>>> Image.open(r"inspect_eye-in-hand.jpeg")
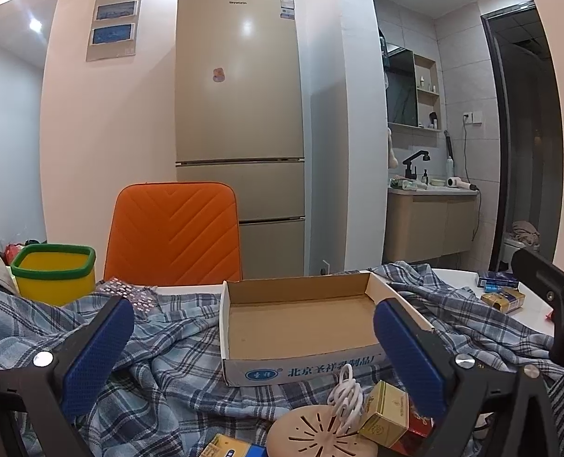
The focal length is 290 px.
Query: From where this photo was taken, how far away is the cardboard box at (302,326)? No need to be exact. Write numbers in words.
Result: Thirty-seven centimetres
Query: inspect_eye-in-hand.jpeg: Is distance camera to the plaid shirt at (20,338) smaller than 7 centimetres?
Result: No
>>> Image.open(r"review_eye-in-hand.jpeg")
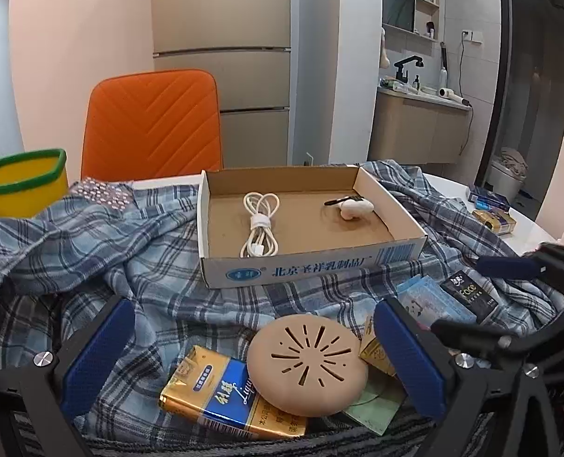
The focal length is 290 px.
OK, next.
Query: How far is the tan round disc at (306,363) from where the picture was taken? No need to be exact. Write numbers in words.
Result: Seventeen centimetres
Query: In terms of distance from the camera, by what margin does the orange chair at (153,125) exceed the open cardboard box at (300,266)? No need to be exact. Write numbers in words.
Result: Thirty-two centimetres
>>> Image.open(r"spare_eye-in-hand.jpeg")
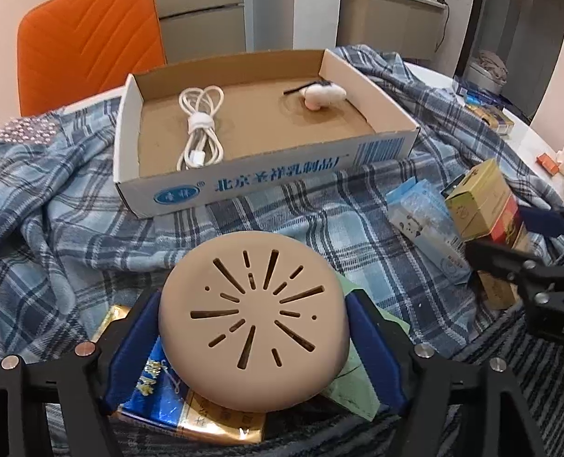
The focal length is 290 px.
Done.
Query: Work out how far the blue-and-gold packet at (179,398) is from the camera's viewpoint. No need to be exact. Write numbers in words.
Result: Ten centimetres
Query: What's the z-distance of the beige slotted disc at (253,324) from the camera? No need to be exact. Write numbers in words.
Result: Ten centimetres
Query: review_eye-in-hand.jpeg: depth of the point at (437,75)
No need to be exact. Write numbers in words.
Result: One hundred seventy-three centimetres
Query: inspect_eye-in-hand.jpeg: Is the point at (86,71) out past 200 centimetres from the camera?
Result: No
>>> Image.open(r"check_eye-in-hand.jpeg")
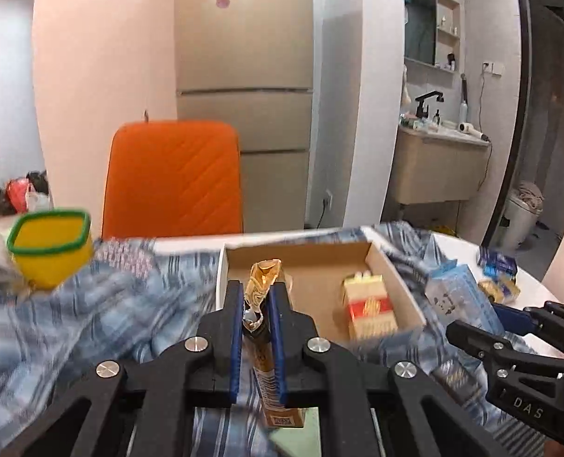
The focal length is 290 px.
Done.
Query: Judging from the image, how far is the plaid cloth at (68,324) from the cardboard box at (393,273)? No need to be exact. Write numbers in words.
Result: Forty-one centimetres
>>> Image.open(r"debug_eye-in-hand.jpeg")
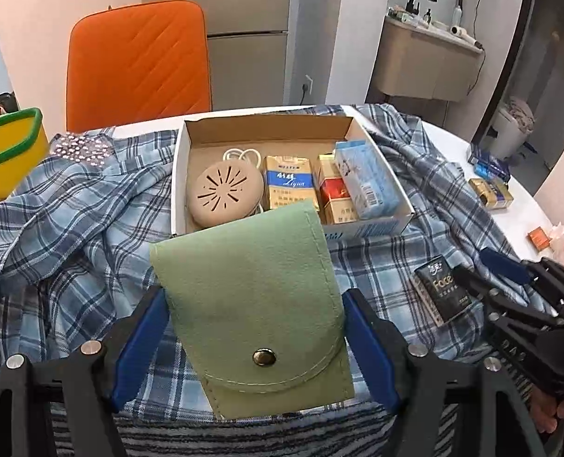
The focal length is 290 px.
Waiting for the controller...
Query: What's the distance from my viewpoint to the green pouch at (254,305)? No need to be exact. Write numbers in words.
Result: Eleven centimetres
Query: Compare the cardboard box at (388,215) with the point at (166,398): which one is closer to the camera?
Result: The point at (166,398)
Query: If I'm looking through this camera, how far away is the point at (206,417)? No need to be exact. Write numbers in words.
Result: Seventeen centimetres
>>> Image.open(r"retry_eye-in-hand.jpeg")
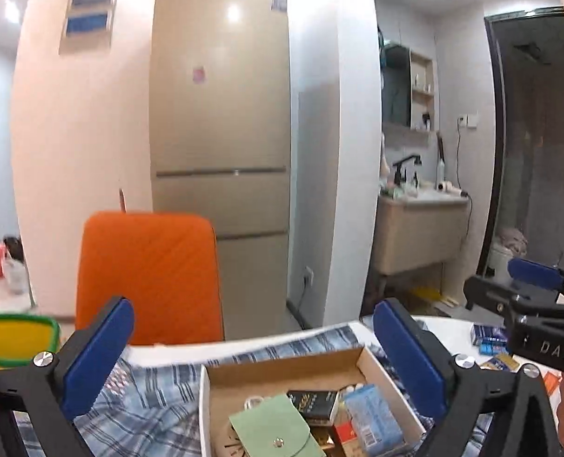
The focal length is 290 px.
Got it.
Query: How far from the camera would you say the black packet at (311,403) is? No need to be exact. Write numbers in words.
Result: Twenty-eight centimetres
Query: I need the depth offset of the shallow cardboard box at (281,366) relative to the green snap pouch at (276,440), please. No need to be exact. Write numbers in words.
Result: Thirteen centimetres
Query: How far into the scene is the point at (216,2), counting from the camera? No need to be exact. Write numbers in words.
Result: Seventy-nine centimetres
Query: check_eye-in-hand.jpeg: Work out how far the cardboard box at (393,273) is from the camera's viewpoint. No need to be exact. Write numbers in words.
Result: Thirty-eight centimetres
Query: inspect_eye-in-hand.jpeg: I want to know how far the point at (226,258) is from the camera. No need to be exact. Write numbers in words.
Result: Sixty-seven centimetres
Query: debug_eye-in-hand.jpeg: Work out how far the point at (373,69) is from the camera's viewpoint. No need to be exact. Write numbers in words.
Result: One hundred nineteen centimetres
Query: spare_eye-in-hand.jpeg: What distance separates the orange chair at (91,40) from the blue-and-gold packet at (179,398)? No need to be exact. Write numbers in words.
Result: Sixty-two centimetres
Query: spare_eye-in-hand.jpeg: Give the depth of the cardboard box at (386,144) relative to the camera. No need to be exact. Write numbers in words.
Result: Twenty-one centimetres
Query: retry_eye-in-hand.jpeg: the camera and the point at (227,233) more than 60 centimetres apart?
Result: Yes
